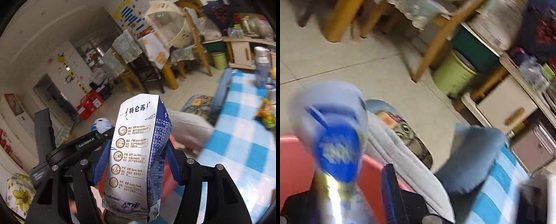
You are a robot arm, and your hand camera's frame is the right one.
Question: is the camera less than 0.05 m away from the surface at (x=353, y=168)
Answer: no

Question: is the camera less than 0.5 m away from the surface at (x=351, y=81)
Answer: no

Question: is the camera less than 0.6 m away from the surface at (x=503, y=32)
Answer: no

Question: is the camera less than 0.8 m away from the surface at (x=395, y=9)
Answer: no

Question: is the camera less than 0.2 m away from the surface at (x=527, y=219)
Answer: no

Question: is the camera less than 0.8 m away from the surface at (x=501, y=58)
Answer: no

